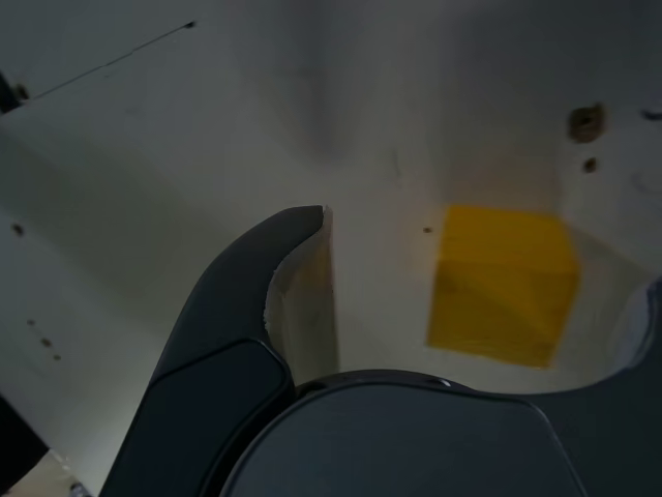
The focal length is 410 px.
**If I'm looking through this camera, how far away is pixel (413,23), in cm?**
13.1 cm.

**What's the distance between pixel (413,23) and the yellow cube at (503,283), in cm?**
8.8 cm.

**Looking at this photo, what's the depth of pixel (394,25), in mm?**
133 mm.

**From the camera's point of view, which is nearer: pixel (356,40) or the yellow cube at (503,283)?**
The yellow cube at (503,283).

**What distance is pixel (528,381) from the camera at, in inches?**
7.3 in.

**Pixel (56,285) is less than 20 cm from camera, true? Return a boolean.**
False

